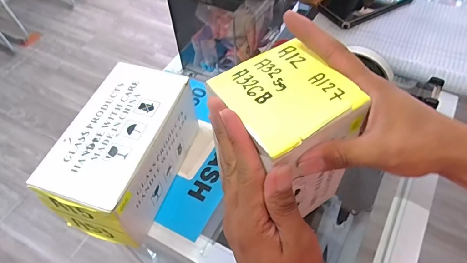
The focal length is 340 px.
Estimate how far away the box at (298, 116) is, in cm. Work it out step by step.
Endpoints: (235, 65), (333, 195)
Physical size ≈ 15.2 cm
Apparent size = √((333 − 235)² + (195 − 65)²) = 163 px
Depth = focal length × physical size / apparent size = 340 × 15.2 / 163 = 31.7 cm
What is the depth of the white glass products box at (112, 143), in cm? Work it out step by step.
Endpoints: (157, 69), (79, 229)
Physical size ≈ 19.8 cm
Apparent size = √((157 − 79)² + (229 − 69)²) = 178 px
Depth = focal length × physical size / apparent size = 340 × 19.8 / 178 = 37.8 cm
